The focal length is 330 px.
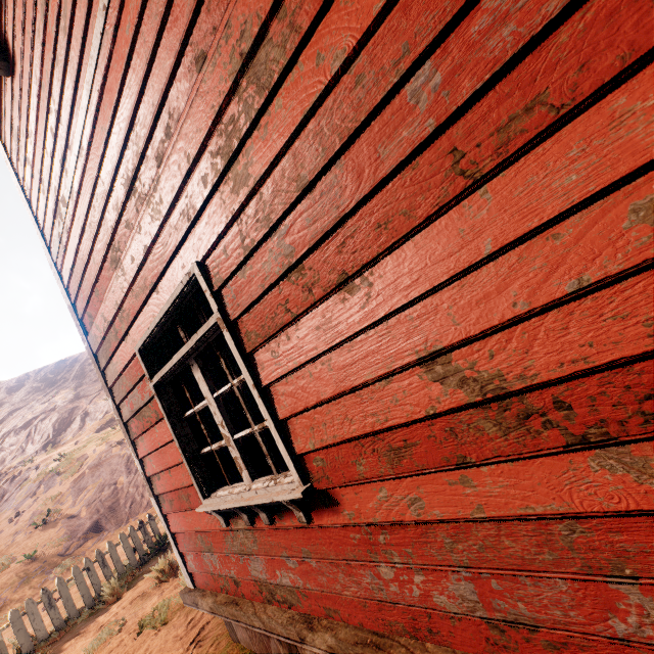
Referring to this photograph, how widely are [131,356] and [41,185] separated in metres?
2.30

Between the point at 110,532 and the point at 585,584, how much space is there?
1604cm

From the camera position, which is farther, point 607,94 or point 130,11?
point 130,11

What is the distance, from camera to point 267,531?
2.29 m

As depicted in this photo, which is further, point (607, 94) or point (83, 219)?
point (83, 219)

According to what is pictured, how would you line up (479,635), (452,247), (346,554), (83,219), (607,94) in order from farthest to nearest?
(83,219)
(346,554)
(479,635)
(452,247)
(607,94)

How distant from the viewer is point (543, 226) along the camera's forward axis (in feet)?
3.05

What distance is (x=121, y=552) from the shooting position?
10219mm

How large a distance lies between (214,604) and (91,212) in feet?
12.0

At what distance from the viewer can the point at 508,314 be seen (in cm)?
103

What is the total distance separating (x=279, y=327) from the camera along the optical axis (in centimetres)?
170

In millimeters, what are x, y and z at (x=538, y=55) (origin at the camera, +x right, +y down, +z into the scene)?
(555, -714, 860)

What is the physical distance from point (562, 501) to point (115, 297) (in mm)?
3375

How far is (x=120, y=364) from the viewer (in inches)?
130

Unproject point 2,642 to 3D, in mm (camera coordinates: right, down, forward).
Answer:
(-5589, 5430, 5633)

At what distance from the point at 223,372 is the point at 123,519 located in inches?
500

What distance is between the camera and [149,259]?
95.7 inches

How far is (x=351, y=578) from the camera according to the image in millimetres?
1824

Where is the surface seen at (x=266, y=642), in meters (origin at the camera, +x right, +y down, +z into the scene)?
(-0.55, 2.85, 2.95)

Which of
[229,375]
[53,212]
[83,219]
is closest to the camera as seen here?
[229,375]

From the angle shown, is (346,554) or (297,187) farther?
(346,554)

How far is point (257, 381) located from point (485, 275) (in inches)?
53.3

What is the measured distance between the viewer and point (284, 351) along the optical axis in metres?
1.73
